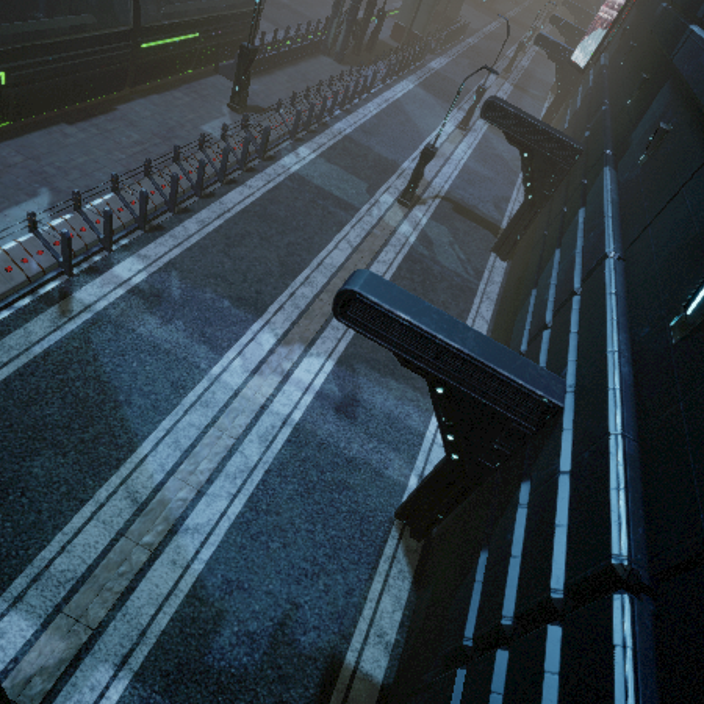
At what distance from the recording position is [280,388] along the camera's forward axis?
11767 mm

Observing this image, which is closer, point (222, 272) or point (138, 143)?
point (222, 272)

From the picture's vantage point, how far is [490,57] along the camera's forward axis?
40.6 m

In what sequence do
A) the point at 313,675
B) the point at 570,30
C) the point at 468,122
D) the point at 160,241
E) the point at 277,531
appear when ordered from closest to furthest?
1. the point at 313,675
2. the point at 277,531
3. the point at 160,241
4. the point at 468,122
5. the point at 570,30

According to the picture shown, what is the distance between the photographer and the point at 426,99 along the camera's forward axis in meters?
27.9

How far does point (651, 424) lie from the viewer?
518 cm

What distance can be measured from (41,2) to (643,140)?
17.7 m

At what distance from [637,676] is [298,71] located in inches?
1045

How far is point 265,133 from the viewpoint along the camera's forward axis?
16.9 meters

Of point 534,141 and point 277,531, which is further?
point 534,141

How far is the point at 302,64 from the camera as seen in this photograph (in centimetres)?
2484

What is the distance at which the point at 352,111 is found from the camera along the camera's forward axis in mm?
23183

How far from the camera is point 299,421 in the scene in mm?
11338

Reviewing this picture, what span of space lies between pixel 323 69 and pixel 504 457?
24.3 metres

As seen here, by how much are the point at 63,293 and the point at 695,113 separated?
43.6 ft

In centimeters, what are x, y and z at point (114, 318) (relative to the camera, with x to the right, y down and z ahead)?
(-522, -79, 1149)

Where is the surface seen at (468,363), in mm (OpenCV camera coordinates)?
(1687, 151, 7113)

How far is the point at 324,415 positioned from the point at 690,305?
793cm

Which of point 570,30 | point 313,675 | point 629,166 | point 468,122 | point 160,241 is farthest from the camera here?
point 570,30

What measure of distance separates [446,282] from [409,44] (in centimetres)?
2207

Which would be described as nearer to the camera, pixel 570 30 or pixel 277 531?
pixel 277 531

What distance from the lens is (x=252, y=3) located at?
72.0ft

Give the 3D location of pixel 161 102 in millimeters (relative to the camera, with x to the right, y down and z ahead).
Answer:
(-6813, -9041, 17952)
